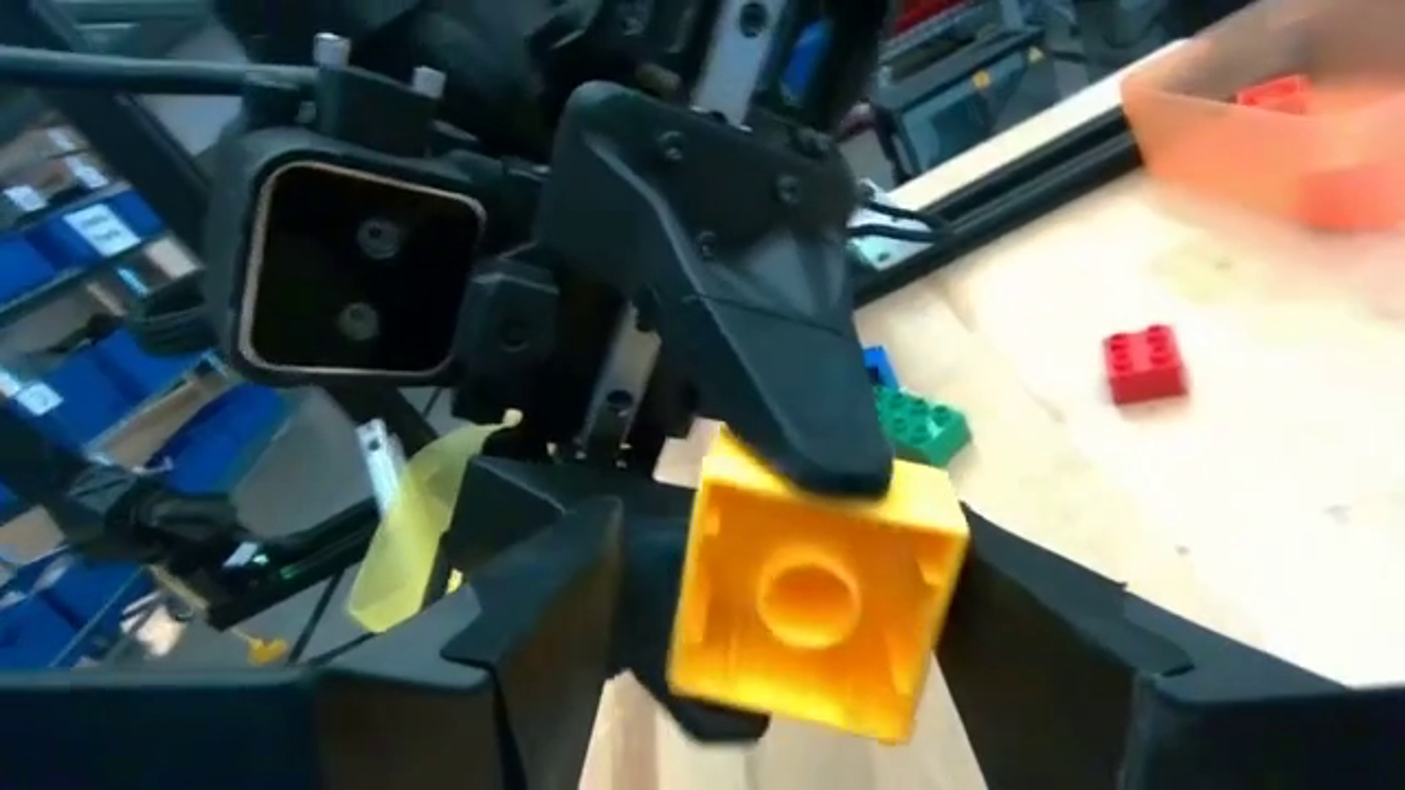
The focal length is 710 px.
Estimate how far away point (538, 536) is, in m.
0.086
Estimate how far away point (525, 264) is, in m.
0.142
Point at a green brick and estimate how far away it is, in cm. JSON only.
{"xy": [925, 426], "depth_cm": 37.0}
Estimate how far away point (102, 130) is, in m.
0.445
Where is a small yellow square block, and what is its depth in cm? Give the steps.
Position in the image: (817, 571)
Opposite edges: (687, 553), (944, 612)
Span in the image = sqrt((944 - 687)^2 + (612 - 553)^2) = 264 px
Physical span ≈ 3.1 cm
Depth = focal length * physical span / span in the image = 710 * 3.1 / 264 = 8.3 cm
